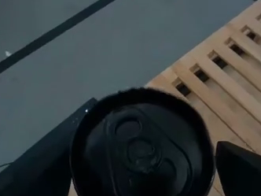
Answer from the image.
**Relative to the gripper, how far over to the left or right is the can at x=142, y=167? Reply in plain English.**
0.5 cm left, approximately.

